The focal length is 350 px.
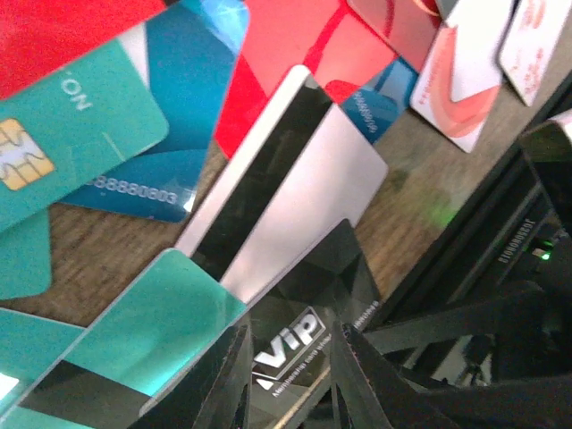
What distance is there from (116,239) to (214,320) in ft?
0.122

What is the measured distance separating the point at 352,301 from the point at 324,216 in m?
0.042

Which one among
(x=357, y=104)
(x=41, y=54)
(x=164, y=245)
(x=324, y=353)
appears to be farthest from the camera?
(x=324, y=353)

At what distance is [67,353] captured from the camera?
0.080 metres

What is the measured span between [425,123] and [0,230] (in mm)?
132

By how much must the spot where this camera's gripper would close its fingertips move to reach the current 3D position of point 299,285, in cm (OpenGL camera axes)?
(0.3, 1.2, -2.2)

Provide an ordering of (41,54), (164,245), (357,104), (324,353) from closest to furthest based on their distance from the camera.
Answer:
(41,54)
(164,245)
(357,104)
(324,353)

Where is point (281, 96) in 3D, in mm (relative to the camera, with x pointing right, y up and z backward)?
(-2, 32, -93)

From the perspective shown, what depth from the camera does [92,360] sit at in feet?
0.276

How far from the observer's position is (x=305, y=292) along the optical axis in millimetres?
120

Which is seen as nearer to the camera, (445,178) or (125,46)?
(125,46)

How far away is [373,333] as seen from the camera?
14.9cm

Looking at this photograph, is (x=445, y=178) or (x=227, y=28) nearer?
(x=227, y=28)

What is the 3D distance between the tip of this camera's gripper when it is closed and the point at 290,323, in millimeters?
26

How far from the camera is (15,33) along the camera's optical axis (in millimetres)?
58

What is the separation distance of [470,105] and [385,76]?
54 millimetres

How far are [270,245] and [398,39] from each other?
0.076 meters

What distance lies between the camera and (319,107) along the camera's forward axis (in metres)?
0.101

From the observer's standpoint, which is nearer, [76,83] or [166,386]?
[76,83]

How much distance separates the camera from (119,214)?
0.262 ft

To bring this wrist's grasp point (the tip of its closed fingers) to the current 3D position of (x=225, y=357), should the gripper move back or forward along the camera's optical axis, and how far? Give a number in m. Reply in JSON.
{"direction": "back", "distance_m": 0.022}

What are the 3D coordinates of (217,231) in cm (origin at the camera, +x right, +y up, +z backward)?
(-1.9, -0.4, -9.4)

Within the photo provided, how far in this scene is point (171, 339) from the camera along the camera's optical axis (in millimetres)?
95

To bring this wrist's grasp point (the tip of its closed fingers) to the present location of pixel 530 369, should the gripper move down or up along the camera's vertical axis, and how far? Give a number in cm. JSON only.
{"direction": "down", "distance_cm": 2.2}

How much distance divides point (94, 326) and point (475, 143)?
16.2 centimetres

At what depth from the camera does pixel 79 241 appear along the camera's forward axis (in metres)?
0.076

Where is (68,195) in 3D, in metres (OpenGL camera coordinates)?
(-0.045, 0.005, -0.071)
